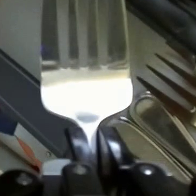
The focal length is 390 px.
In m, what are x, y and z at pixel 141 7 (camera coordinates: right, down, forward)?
(0.028, -0.060, 0.278)

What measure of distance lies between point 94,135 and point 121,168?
29 mm

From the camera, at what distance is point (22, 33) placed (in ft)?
1.000

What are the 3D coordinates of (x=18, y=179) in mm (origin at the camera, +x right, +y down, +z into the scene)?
(-24, 24, 116)

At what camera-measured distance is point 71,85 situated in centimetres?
16.9

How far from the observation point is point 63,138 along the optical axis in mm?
288

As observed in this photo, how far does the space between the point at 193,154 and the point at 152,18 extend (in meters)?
0.104

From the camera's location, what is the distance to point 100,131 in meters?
0.164

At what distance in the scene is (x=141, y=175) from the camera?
0.422 feet

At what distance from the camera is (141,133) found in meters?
0.303

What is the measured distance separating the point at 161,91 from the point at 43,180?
0.186 m

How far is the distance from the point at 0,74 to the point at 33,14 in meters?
0.053

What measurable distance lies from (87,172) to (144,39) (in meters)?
0.184

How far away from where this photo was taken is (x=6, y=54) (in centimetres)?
30.9

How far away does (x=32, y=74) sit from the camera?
310 millimetres

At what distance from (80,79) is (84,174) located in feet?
0.181

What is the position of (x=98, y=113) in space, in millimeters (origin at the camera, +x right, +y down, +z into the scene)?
(0, 6, 167)

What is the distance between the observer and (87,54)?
17.3cm
